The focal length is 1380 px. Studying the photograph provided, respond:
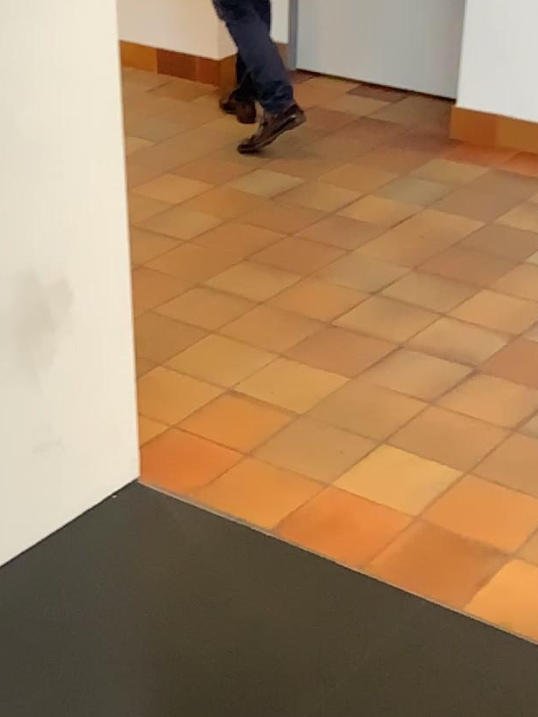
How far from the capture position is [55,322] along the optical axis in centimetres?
300

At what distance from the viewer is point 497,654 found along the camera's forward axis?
2.82m

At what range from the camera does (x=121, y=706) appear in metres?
2.67

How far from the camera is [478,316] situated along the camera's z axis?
425cm

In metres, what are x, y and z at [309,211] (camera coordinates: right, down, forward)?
(0.14, -0.52, 5.01)

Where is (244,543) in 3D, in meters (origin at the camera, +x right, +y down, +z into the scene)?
(-0.06, 0.43, 3.17)

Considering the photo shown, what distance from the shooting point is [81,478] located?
3248 millimetres

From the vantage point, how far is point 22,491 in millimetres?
3049

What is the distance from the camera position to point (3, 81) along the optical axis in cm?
266

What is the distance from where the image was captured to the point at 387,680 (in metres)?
2.75

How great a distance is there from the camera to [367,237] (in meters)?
4.80
